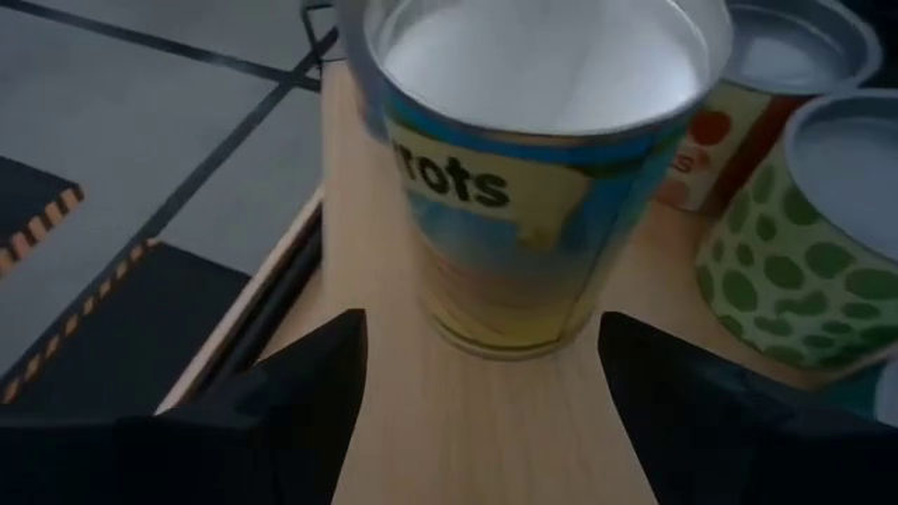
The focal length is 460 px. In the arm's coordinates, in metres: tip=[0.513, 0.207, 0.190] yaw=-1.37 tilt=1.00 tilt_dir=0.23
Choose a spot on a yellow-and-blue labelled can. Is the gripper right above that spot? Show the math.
Yellow-and-blue labelled can: pixel (526, 211)
Going straight down, the gripper lands at: (490, 399)
Error right in the picture ~ 0.006 m
Error up in the picture ~ 0.008 m
Picture right, in the arm's axes = (cos(yaw), sin(yaw)) = (cos(-1.37), sin(-1.37)) = (0.199, -0.980)
Picture up, in the arm's axes = (-sin(yaw), cos(yaw)) = (0.980, 0.199)
Move = error right * picture right + error up * picture up = 0.006 * (0.199, -0.980) + 0.008 * (0.980, 0.199) = (0.009, -0.004) m
New position = tip + move = (0.513, 0.207) + (0.009, -0.004) = (0.522, 0.203) m
Distance to move = sqrt(0.009**2 + (-0.004)**2) = 0.010 m
Lined up (within 0.02 m)? 0.010 < 0.02, so yes
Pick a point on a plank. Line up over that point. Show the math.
Plank: pixel (409, 422)
Going straight down, the gripper lands at: (490, 399)
Error right in the picture ~ -0.026 m
Error up in the picture ~ -0.006 m
Picture right, in the arm's axes = (cos(yaw), sin(yaw)) = (cos(-1.37), sin(-1.37)) = (0.199, -0.980)
Picture up, in the arm's axes = (-sin(yaw), cos(yaw)) = (0.980, 0.199)
Move = error right * picture right + error up * picture up = -0.026 * (0.199, -0.980) + (-0.006) * (0.980, 0.199) = (-0.011, 0.024) m
New position = tip + move = (0.513, 0.207) + (-0.011, 0.024) = (0.502, 0.231) m
Distance to move = sqrt((-0.011)**2 + 0.024**2) = 0.026 m
Lined up before moving (within 0.02 m)? 0.026 >= 0.02, so no
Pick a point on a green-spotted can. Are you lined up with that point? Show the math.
Green-spotted can: pixel (807, 239)
Going straight down, the gripper lands at: (490, 399)
Error right in the picture ~ 0.080 m
Error up in the picture ~ 0.021 m
Picture right, in the arm's axes = (cos(yaw), sin(yaw)) = (cos(-1.37), sin(-1.37)) = (0.199, -0.980)
Picture up, in the arm's axes = (-sin(yaw), cos(yaw)) = (0.980, 0.199)
Move = error right * picture right + error up * picture up = 0.080 * (0.199, -0.980) + 0.021 * (0.980, 0.199) = (0.037, -0.074) m
New position = tip + move = (0.513, 0.207) + (0.037, -0.074) = (0.550, 0.133) m
Distance to move = sqrt(0.037**2 + (-0.074)**2) = 0.083 m
Lined up (within 0.02 m)? 0.083 >= 0.02, so no
